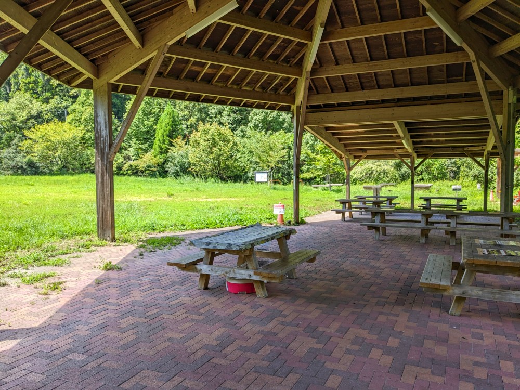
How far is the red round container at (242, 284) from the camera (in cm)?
494.9
